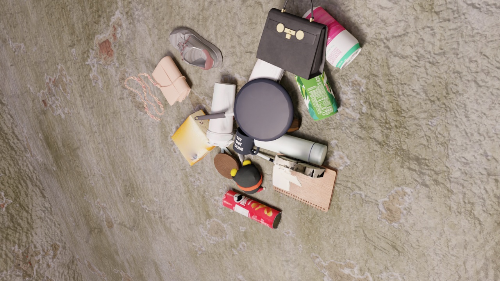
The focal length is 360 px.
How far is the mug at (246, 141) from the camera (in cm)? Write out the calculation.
Opposite edges: (236, 131), (259, 151)
Physical span ≈ 10.5 cm
Apparent span = √((259 − 236)² + (151 − 131)²) = 30 px
Depth = focal length × physical span ÷ apparent span = 360 × 10.5 ÷ 30 = 126.0 cm
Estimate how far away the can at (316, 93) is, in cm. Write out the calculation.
Opposite edges: (298, 76), (316, 120)
Physical span ≈ 13.7 cm
Apparent span = √((316 − 298)² + (120 − 76)²) = 48 px
Depth = focal length × physical span ÷ apparent span = 360 × 13.7 ÷ 48 = 102.8 cm
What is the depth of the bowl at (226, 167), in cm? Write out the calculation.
Opposite edges: (216, 154), (237, 169)
Physical span ≈ 9.8 cm
Apparent span = √((237 − 216)² + (169 − 154)²) = 26 px
Depth = focal length × physical span ÷ apparent span = 360 × 9.8 ÷ 26 = 135.7 cm
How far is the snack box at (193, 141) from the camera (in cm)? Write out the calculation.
Opposite edges: (185, 119), (208, 153)
Physical span ≈ 15.8 cm
Apparent span = √((208 − 185)² + (153 − 119)²) = 41 px
Depth = focal length × physical span ÷ apparent span = 360 × 15.8 ÷ 41 = 138.7 cm
